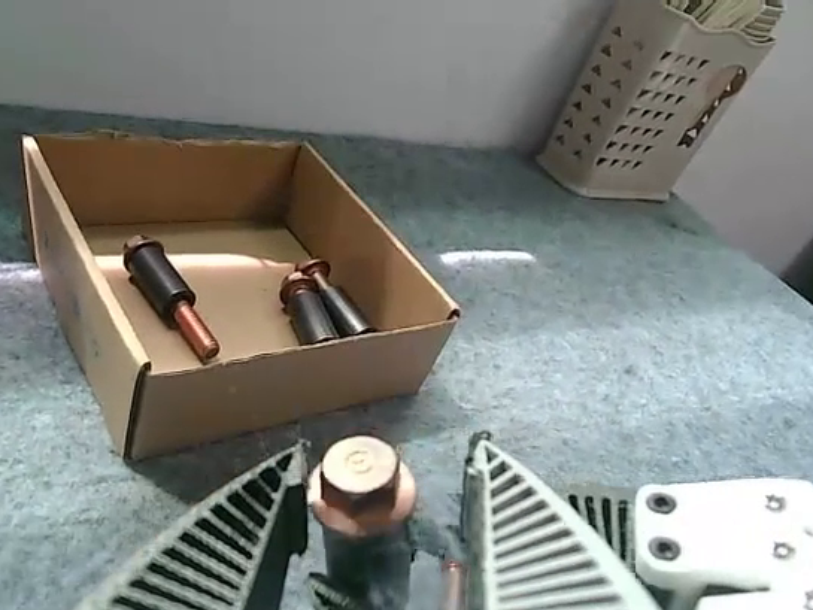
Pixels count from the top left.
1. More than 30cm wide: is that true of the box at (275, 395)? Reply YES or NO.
NO
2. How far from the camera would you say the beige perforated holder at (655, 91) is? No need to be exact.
22in
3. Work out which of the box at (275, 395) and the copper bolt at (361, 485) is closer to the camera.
the copper bolt
